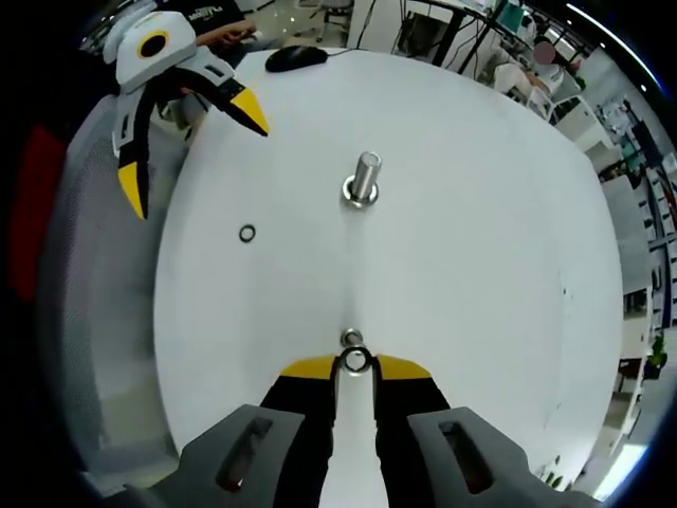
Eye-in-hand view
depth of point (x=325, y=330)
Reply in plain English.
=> Looking through the camera, point (x=325, y=330) is about 0.199 meters away.
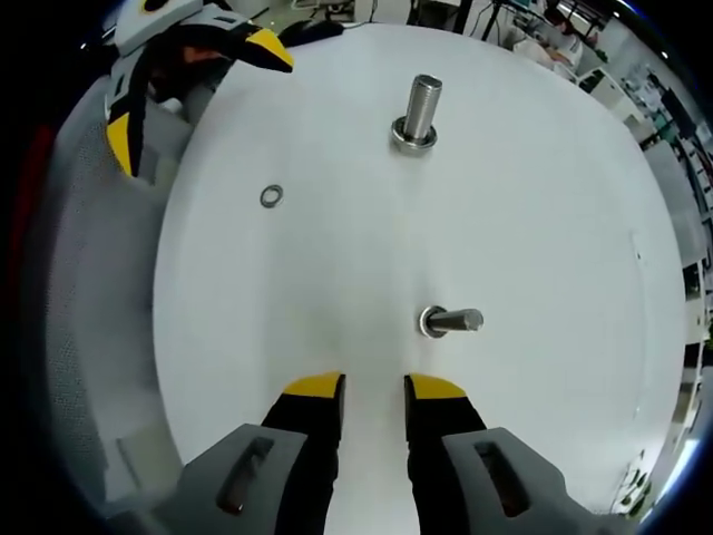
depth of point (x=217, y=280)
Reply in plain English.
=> Looking through the camera, point (x=217, y=280) is about 0.147 meters away.
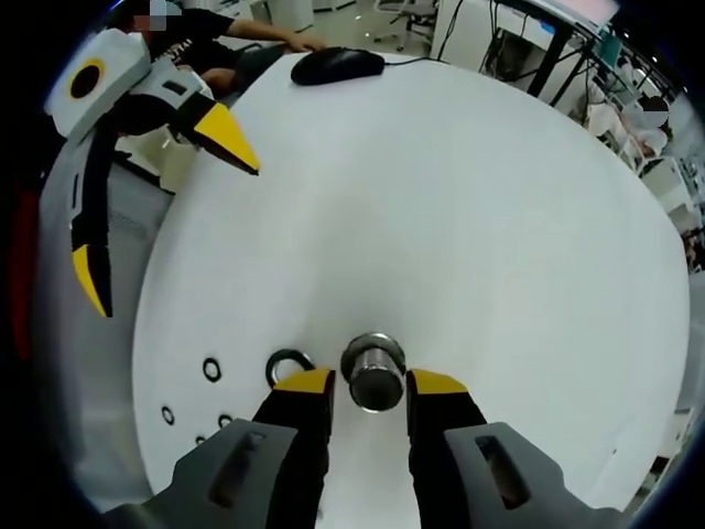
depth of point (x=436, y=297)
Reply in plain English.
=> Looking through the camera, point (x=436, y=297) is about 0.145 meters away.
